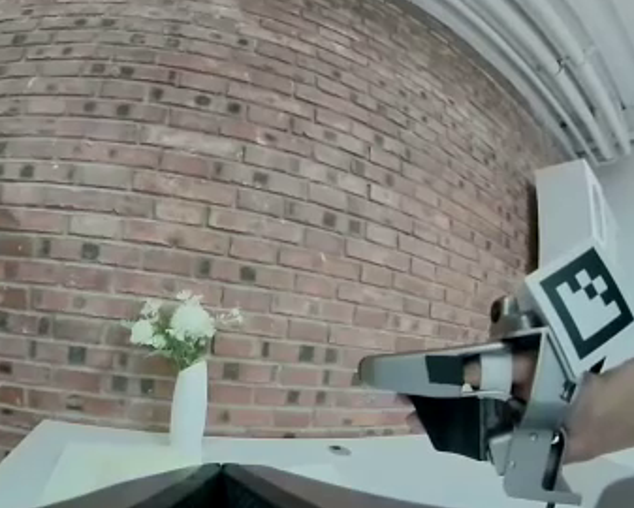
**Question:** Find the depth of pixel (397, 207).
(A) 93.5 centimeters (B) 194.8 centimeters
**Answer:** A

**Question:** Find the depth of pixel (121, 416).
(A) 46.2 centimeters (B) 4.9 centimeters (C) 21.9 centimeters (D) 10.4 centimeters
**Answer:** A

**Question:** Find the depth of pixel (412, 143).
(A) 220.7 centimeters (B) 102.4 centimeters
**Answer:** B

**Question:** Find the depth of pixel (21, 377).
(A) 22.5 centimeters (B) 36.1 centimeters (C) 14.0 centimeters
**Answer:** B

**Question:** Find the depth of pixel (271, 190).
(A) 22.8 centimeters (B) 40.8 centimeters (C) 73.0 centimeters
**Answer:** C

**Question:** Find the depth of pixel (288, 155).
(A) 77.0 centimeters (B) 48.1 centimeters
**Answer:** A

